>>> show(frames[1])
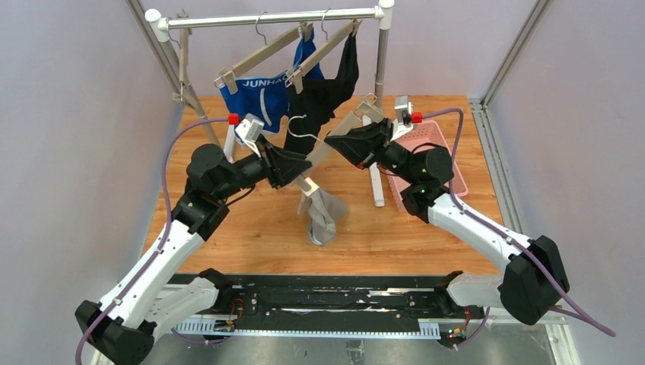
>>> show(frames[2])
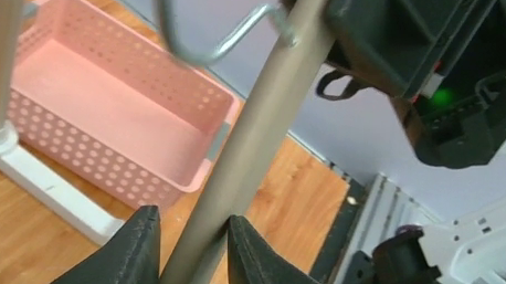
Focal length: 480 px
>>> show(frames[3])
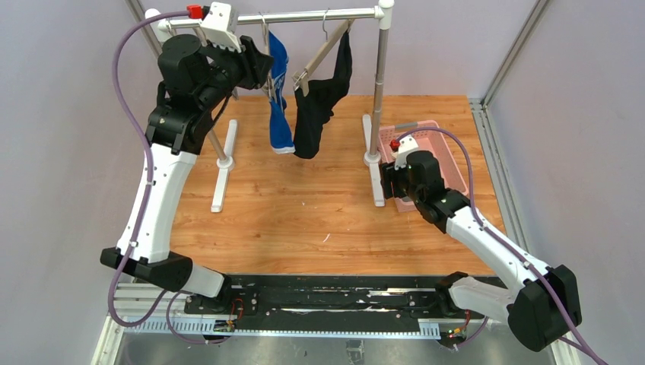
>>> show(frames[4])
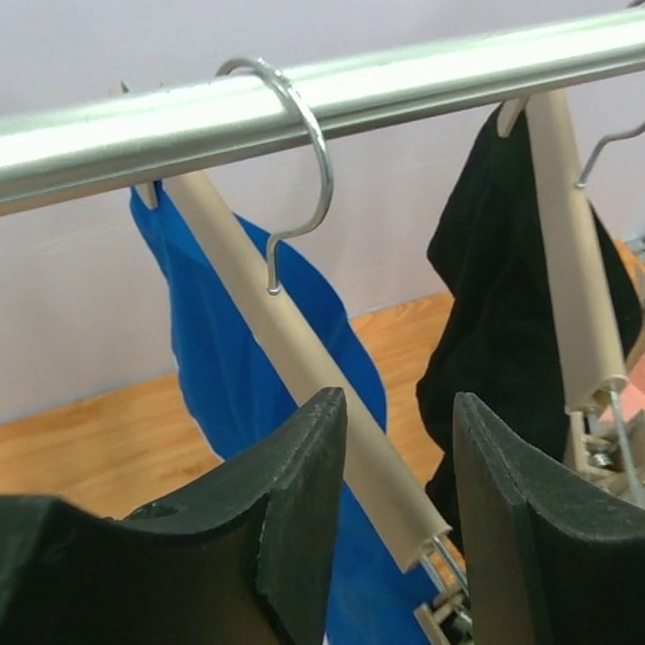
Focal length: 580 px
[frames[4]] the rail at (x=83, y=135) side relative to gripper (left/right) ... left
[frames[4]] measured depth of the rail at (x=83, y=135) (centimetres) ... 12.3
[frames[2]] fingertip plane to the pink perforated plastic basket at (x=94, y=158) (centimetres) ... 26.4
